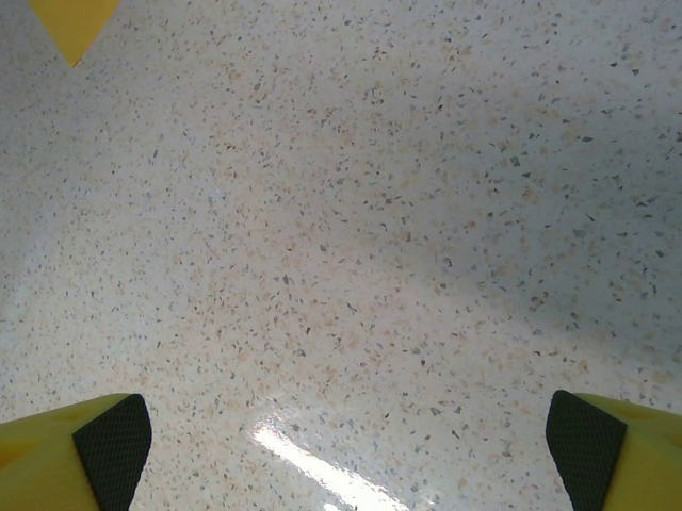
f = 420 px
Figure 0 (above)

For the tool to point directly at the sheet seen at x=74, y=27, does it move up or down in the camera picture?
Up
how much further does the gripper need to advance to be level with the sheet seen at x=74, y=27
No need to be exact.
315mm
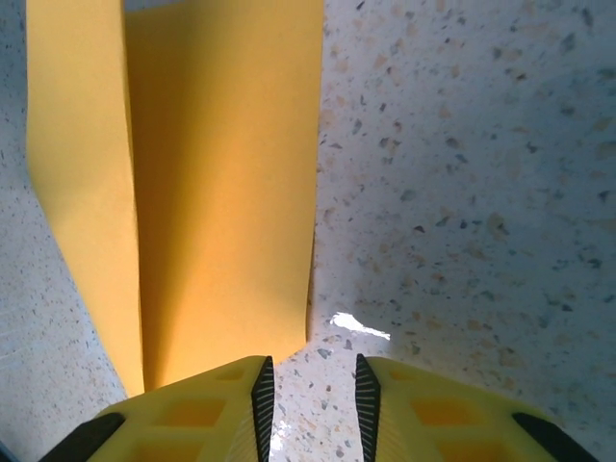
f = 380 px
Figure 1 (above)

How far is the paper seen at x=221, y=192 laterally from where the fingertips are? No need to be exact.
29mm to the left
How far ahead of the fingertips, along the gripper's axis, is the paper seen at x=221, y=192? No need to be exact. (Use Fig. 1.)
45mm
